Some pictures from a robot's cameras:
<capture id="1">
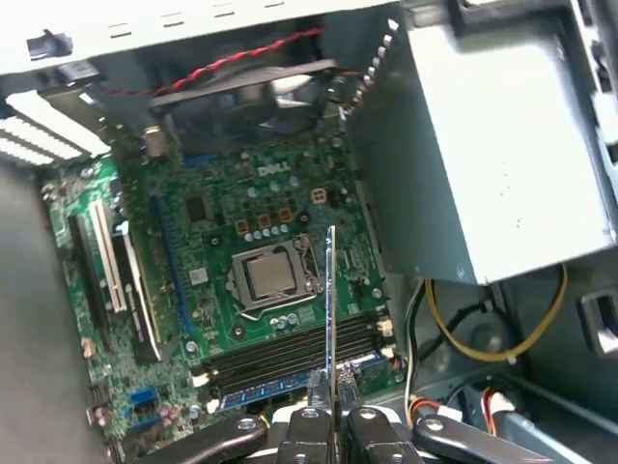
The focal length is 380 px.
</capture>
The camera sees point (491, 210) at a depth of 19 cm.
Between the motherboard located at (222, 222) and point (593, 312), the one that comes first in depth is point (593, 312).
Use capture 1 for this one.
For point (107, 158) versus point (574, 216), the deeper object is point (107, 158).
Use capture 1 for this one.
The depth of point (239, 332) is 31 cm.
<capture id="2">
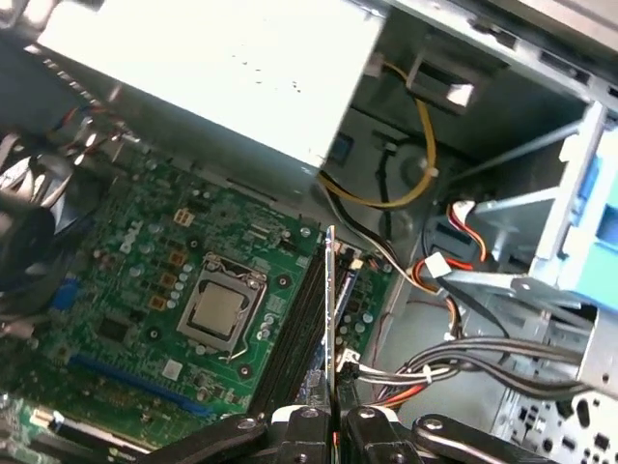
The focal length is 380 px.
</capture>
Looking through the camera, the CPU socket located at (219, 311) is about 29 cm away.
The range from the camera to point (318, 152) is 17 cm.
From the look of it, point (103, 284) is 29 cm from the camera.
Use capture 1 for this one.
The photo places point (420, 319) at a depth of 34 cm.
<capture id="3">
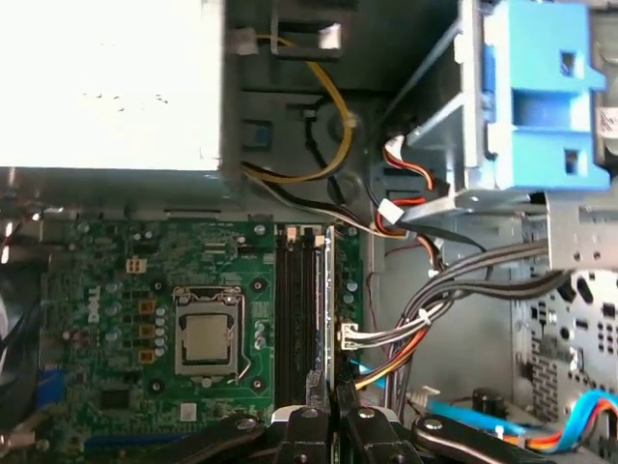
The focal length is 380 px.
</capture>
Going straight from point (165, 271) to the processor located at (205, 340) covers 6 cm.
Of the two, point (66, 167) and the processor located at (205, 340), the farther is the processor located at (205, 340).
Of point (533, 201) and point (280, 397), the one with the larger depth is point (280, 397).
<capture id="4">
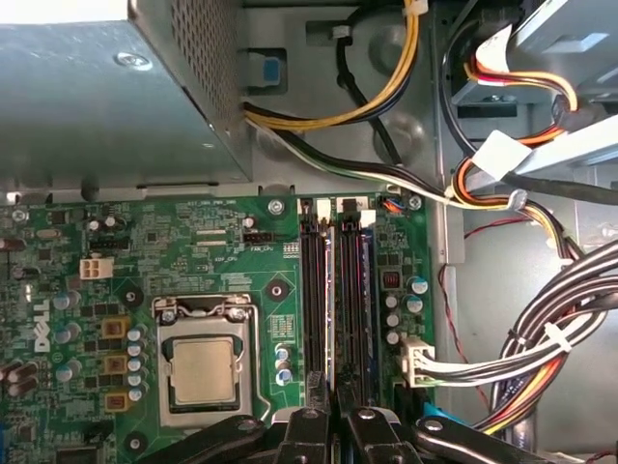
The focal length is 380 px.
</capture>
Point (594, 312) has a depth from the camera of 14 cm.
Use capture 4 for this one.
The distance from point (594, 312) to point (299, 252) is 13 cm.
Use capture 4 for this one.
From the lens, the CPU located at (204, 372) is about 19 cm away.
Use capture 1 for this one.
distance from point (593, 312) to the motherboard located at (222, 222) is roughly 25 cm
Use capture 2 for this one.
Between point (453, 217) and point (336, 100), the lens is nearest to point (336, 100).
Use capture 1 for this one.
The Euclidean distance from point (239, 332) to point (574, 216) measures 24 cm.
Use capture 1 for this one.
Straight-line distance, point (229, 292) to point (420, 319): 17 cm.
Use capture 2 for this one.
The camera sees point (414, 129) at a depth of 32 cm.
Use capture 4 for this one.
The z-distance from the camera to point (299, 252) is 20 cm.
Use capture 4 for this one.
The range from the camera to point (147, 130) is 11 cm.
